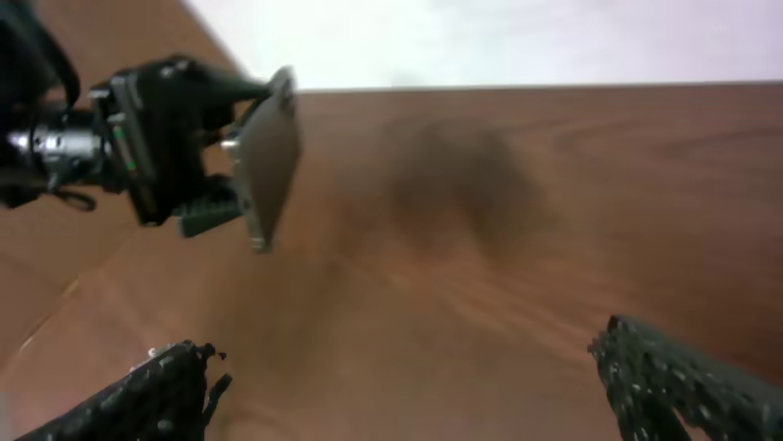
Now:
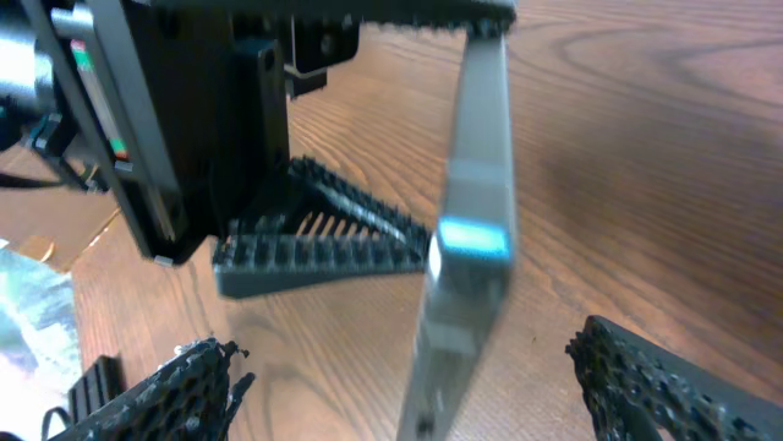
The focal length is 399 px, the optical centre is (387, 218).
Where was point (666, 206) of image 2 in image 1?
[507, 231]
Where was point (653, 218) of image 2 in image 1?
[501, 240]
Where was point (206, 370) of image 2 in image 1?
on the gripper
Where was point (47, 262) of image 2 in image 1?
out of view
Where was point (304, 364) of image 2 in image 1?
[257, 398]
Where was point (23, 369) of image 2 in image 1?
out of view
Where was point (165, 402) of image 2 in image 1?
on the gripper
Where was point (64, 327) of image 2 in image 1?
out of view
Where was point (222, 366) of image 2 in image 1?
on the gripper
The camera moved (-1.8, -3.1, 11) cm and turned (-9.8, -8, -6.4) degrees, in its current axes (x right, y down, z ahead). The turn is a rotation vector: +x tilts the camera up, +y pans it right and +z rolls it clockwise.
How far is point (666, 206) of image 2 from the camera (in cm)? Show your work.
Same point in image 1: (507, 231)
Lens distortion: small
With the camera's turn undone = (507, 231) rotated by (9.8, 8, 6.4) degrees = (573, 179)
Parallax in x = 573 - 666 = -93 px
Pixels from centre = 573 - 387 = 186 px
Depth = (focal length · move right - pixels from centre · move ahead) / parallax = (399 · (-1.8) - 186 · 11) / (-93) = (-718.2 - 2046) / (-93) = -2764.2 / (-93) = 29.7 cm
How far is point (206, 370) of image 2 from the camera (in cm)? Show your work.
Same point in image 1: it moves with the camera, so can't triangulate
Estimated depth ≈ 8.7 cm
